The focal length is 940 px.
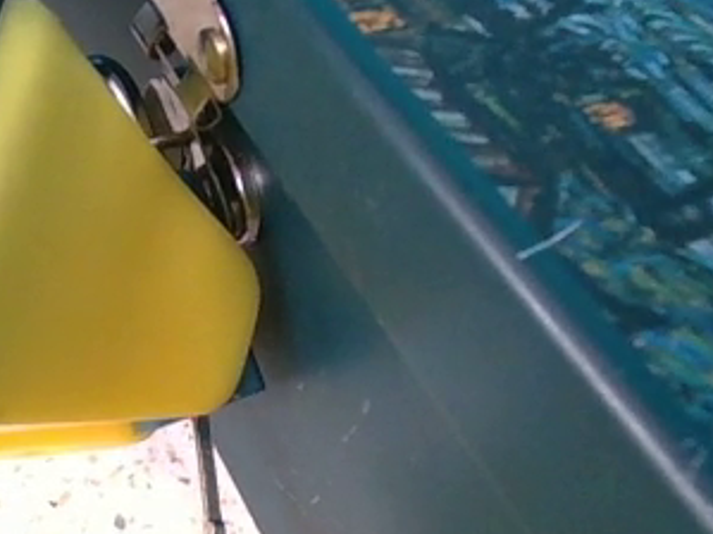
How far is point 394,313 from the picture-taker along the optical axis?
0.075 metres

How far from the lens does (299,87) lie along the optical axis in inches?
2.95

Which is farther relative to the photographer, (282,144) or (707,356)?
(282,144)

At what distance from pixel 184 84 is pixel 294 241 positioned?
19 mm

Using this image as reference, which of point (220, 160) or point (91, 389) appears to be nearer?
point (91, 389)

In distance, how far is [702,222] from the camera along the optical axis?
65 mm

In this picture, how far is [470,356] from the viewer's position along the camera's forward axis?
68 mm

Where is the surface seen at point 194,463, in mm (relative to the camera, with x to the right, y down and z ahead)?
(-38, 46, 214)

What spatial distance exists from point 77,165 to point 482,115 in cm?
3.1

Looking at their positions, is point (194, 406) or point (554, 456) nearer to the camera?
point (554, 456)

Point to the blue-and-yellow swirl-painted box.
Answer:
(599, 8)

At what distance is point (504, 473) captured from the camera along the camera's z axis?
0.070 m

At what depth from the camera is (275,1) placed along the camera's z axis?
74 millimetres

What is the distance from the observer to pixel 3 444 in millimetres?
73

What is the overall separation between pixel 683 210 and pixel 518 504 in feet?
0.077

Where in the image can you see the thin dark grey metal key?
(211,508)

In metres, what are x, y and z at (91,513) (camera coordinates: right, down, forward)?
(-0.062, 0.058, 0.212)

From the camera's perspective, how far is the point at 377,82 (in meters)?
0.068
